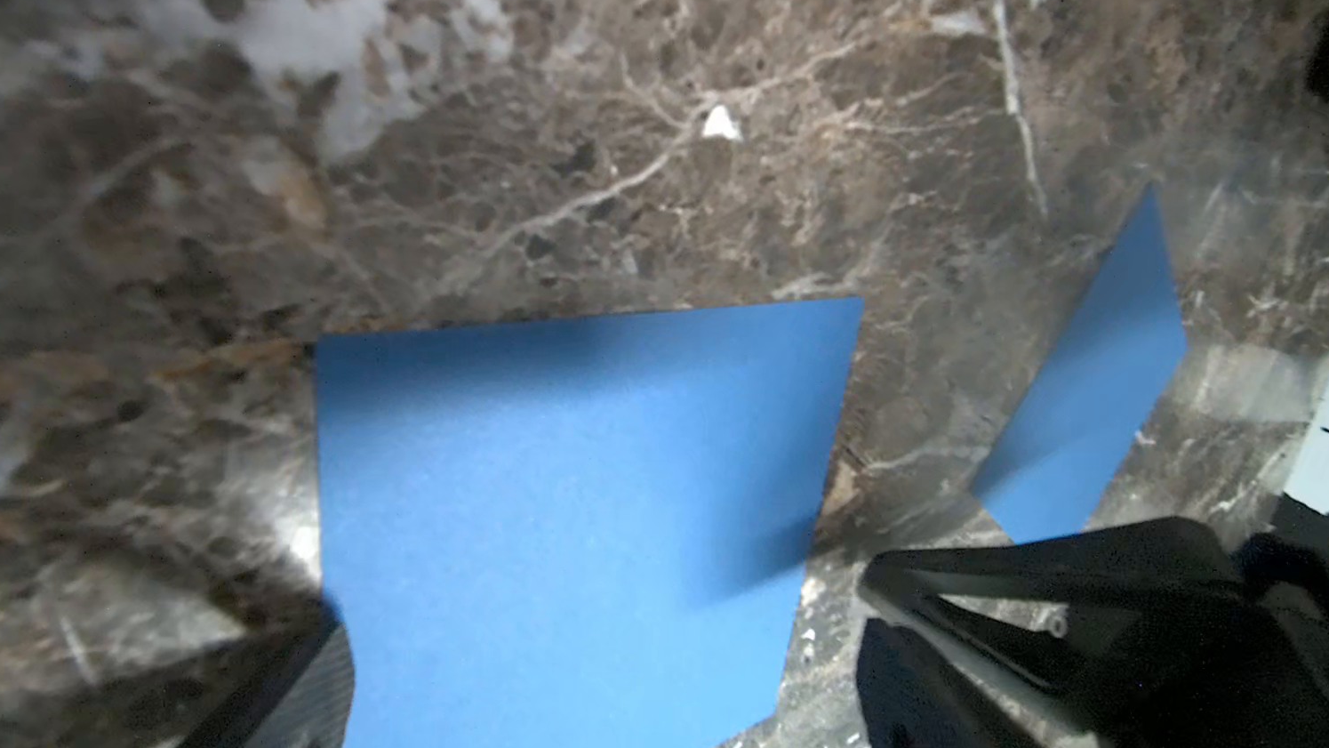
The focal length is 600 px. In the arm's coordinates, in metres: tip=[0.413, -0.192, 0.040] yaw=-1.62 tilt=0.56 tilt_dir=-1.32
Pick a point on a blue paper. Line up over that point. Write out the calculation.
Blue paper: at (572, 479)
Going straight down, the gripper lands at: (540, 566)
Error right in the picture: about 0.006 m
Error up in the picture: about 0.015 m
Picture right, in the arm's axes = (cos(yaw), sin(yaw)) = (cos(-1.62), sin(-1.62)) = (-0.049, -0.999)
Picture up, in the arm's axes = (-sin(yaw), cos(yaw)) = (0.999, -0.049)
Move = error right * picture right + error up * picture up = 0.006 * (-0.049, -0.999) + 0.015 * (0.999, -0.049) = (0.015, -0.007) m
Goal = tip + move = (0.413, -0.192) + (0.015, -0.007) = (0.428, -0.199) m
Distance to move = sqrt(0.015^2 + (-0.007)^2) = 0.017 m
Lined up to begin with (within 0.02 m)? 0.017 < 0.02, so yes
